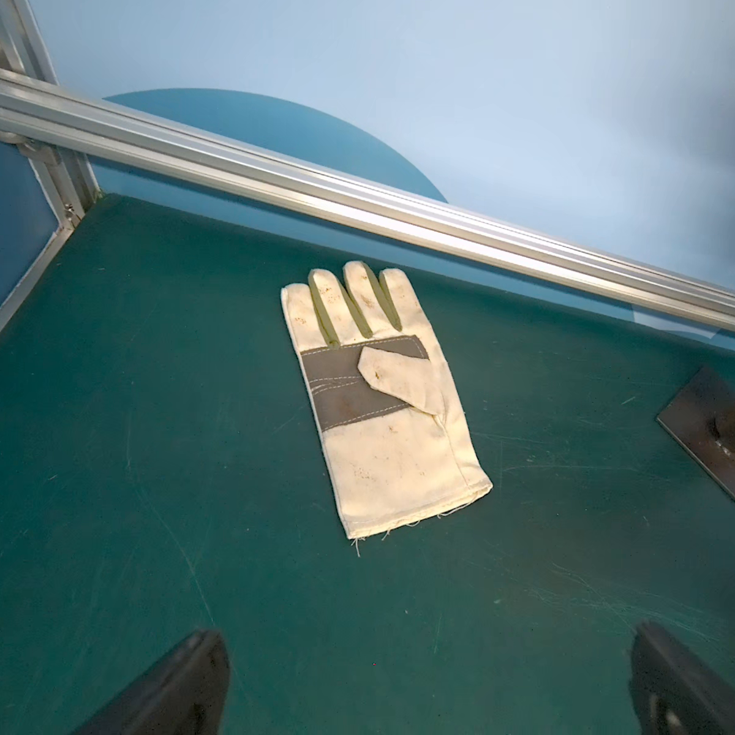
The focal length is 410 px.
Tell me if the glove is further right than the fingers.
nope
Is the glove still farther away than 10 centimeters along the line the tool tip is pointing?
yep
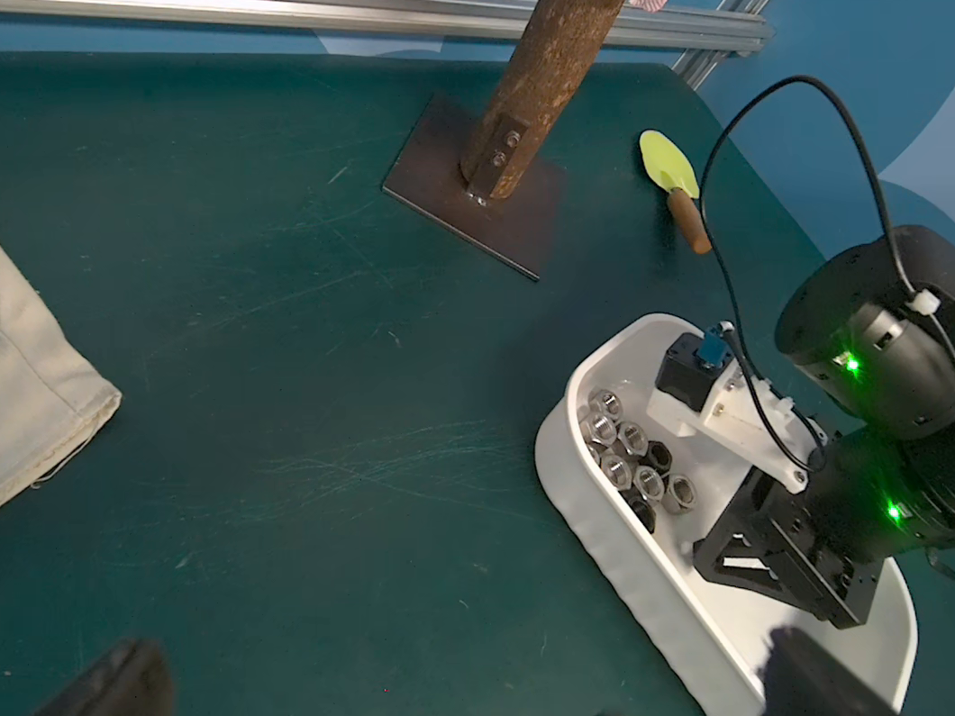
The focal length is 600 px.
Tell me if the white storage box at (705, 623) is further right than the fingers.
yep
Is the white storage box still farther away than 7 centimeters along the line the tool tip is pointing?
yep
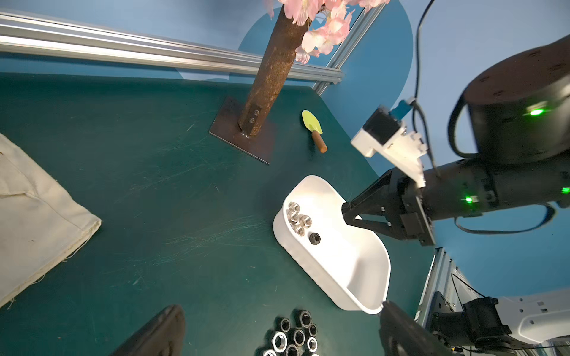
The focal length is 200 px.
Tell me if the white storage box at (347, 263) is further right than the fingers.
yep
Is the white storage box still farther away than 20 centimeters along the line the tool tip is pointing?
yep
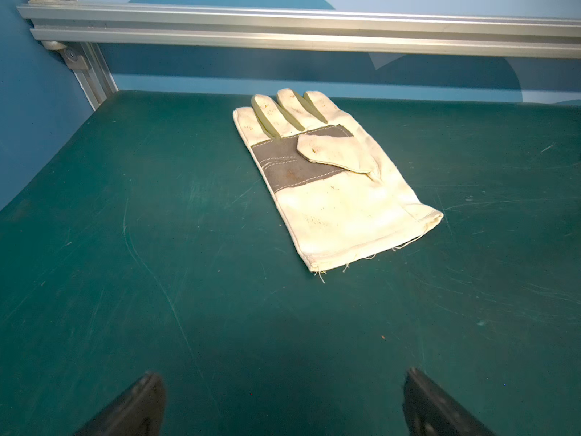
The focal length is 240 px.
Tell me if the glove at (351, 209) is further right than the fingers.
yep
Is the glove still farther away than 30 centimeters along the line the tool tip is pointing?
nope
